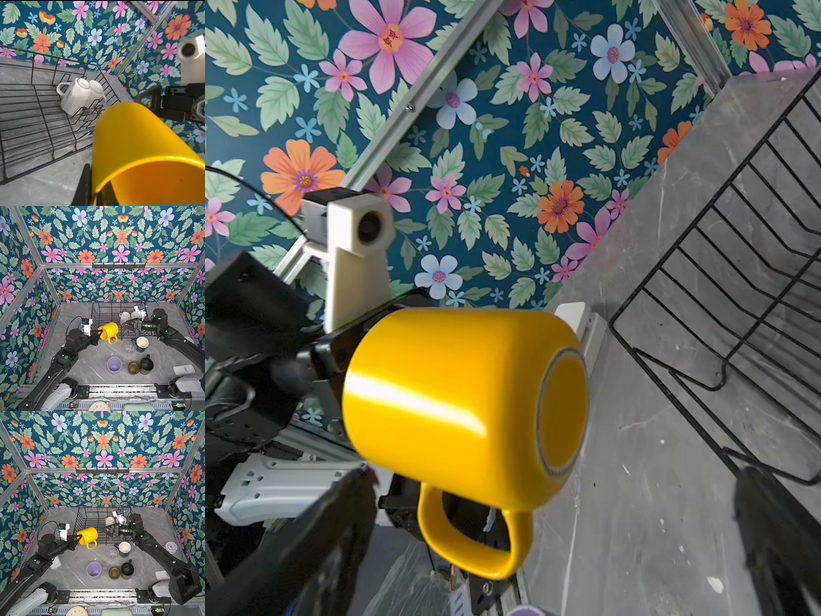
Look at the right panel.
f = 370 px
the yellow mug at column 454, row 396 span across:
10.6 cm
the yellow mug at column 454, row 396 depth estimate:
14.3 cm
